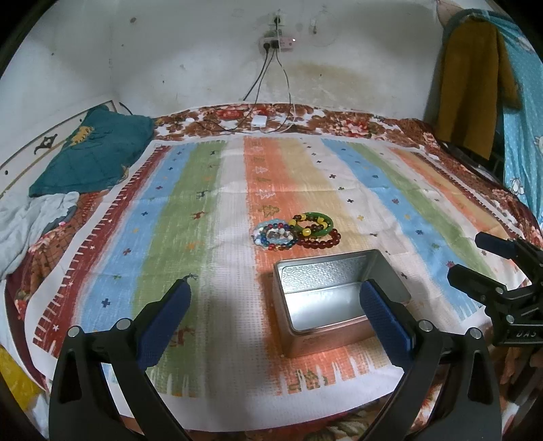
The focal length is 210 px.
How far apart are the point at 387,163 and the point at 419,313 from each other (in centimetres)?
62.5

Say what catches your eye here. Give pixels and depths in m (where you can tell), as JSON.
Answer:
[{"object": "striped cloth", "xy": [190, 210], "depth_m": 0.409}, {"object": "crumpled pale cloth", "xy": [31, 224]}, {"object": "floral sheet", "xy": [339, 122], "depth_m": 0.966}, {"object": "white charger", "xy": [260, 121], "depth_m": 0.925}, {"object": "dark-and-yellow beaded bracelet", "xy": [302, 226]}]

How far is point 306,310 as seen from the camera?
25.4 centimetres

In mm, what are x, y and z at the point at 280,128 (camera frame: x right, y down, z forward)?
(26, -438, 880)

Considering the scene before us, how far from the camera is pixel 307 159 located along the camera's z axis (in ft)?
2.117

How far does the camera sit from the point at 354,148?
774 mm

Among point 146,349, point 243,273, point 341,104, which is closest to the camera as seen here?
point 146,349

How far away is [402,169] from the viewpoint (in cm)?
66.3

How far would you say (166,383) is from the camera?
0.510 feet

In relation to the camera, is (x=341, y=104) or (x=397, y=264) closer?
(x=397, y=264)

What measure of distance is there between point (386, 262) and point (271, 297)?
159mm

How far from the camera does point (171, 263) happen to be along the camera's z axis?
0.299m

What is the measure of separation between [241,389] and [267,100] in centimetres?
121.0

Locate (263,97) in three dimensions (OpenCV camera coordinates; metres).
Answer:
(-0.065, -0.698, 1.002)

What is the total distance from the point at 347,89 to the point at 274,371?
131.6cm

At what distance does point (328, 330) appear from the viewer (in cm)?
16.9

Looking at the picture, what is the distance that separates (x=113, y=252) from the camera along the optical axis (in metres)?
0.301

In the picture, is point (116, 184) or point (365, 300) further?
point (116, 184)
